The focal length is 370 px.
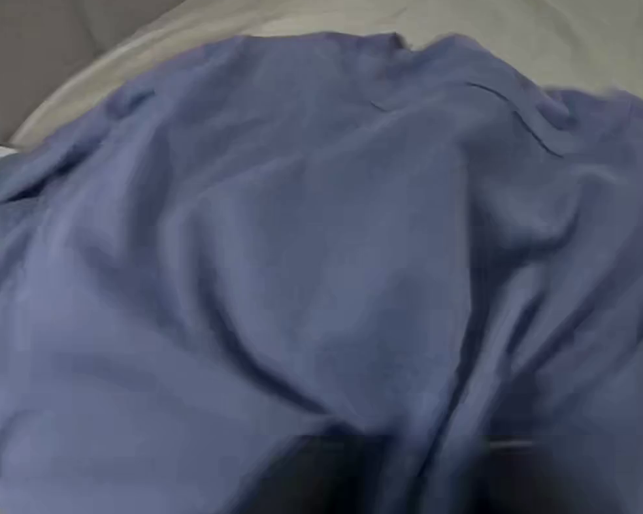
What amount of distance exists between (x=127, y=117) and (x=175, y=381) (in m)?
0.207

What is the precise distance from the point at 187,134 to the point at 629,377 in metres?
0.271

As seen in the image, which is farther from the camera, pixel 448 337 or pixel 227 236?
pixel 227 236

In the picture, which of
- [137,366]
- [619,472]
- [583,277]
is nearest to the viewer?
[619,472]

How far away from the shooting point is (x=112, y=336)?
0.163 m

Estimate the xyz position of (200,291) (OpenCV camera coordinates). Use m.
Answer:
(-0.055, 0.015, 0.163)

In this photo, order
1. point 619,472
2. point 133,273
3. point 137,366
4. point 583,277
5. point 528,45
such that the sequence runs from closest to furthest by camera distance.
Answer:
point 619,472
point 583,277
point 137,366
point 133,273
point 528,45

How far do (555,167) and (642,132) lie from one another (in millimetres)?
84

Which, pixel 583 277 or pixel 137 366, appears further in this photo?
pixel 137 366

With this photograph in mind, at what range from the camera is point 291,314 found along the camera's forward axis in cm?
14.3

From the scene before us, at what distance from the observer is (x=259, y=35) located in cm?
27.1

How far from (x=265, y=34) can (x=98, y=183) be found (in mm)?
170

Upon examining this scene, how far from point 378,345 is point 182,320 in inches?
3.48

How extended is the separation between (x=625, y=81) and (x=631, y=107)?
0.068 feet

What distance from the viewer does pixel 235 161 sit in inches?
8.05

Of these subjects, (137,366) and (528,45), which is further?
(528,45)

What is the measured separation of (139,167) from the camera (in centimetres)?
20.5

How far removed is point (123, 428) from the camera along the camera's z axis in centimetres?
14.4

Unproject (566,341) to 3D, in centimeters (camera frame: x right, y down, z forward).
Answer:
(9.8, 3.5, 12.5)

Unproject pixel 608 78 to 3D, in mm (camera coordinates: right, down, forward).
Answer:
(189, -129, 183)

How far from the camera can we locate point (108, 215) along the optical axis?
0.637 ft

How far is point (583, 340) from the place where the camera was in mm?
123

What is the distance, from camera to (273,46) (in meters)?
0.268
